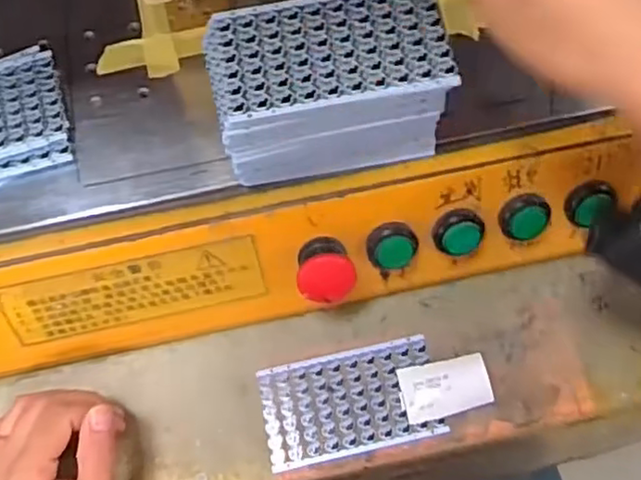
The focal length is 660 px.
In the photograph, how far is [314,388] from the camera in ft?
1.421

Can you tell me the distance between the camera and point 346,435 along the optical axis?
0.424 meters

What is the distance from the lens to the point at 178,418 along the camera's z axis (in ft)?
1.410

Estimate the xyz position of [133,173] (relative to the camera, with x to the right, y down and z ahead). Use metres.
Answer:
(-0.113, -0.040, 0.403)

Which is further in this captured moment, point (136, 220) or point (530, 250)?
point (530, 250)

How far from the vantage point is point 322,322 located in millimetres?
448

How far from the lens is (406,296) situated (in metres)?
0.451

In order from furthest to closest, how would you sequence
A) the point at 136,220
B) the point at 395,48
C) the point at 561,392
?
the point at 561,392
the point at 136,220
the point at 395,48

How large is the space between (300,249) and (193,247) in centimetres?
6.4

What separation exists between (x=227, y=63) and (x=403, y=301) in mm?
204

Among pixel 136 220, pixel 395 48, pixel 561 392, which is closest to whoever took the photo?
pixel 395 48

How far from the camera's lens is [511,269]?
45.1 cm

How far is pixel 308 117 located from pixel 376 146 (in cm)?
7.0

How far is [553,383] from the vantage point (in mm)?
428

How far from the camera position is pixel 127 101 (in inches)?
16.38

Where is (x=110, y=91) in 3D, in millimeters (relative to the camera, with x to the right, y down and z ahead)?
(-132, -94, 418)

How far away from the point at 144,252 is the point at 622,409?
31.2 cm

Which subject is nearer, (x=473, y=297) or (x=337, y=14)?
(x=337, y=14)

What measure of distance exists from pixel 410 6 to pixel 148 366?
0.280 m

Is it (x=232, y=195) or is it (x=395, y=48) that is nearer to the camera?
(x=395, y=48)

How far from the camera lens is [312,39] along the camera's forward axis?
1.097 ft

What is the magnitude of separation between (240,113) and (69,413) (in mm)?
199

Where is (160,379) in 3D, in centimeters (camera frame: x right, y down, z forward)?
(-10.6, 9.2, 43.9)
